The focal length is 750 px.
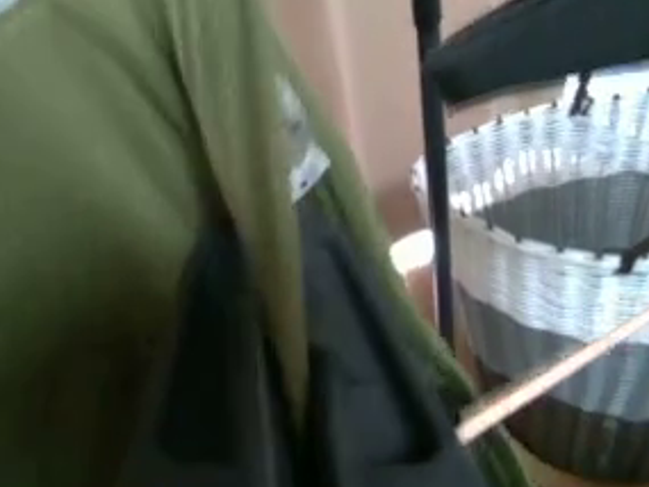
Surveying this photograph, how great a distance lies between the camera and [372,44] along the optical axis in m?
1.056

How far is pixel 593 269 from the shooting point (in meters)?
0.758

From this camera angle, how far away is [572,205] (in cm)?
102.8

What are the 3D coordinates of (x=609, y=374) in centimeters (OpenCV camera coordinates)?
(32.0, 15.0, 89.0)

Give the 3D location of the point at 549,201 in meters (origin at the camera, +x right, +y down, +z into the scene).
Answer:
(0.292, -0.056, 1.034)

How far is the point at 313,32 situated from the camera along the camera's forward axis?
959 mm

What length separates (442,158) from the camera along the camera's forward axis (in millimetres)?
741

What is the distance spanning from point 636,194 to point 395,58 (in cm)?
37.4

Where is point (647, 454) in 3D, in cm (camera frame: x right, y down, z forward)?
(41.3, 27.4, 100.9)

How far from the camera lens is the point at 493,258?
823 mm

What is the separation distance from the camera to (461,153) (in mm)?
1015

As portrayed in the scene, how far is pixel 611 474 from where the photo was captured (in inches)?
42.14

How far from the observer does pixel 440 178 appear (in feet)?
2.476
